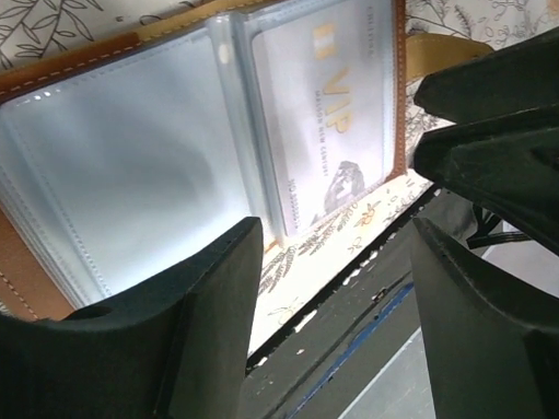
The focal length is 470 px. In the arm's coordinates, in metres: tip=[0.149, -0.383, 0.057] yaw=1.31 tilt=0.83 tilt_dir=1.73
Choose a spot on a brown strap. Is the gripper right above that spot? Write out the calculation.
Brown strap: at (437, 51)
Where the gripper would land: (274, 178)
Error right in the picture ≈ 0.099 m
Error up in the picture ≈ 0.022 m
Picture right, in the arm's axes = (cos(yaw), sin(yaw)) = (cos(1.31), sin(1.31)) = (0.258, 0.966)
Picture up, in the arm's axes = (-sin(yaw), cos(yaw)) = (-0.966, 0.258)
Move = error right × picture right + error up × picture up = 0.099 × (0.258, 0.966) + 0.022 × (-0.966, 0.258) = (0.004, 0.101) m
New position = tip + move = (0.149, -0.383) + (0.004, 0.101) = (0.153, -0.282) m
Distance to move = √(0.004² + 0.101²) = 0.101 m
Lined up (within 0.02 m)? 0.101 ≥ 0.02, so no
